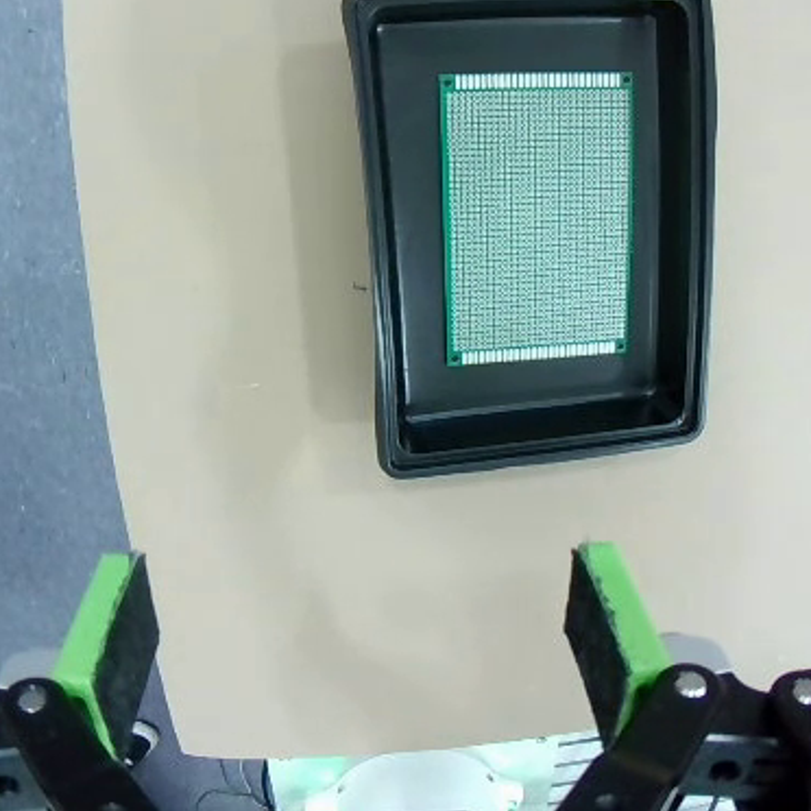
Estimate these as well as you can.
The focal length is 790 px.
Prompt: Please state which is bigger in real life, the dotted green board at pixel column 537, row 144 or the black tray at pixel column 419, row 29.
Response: The black tray

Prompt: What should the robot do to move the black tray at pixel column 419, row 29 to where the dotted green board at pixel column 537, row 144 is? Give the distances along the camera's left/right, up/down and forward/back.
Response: 4.8 centimeters to the right; 4.2 centimeters down; 1.6 centimeters forward

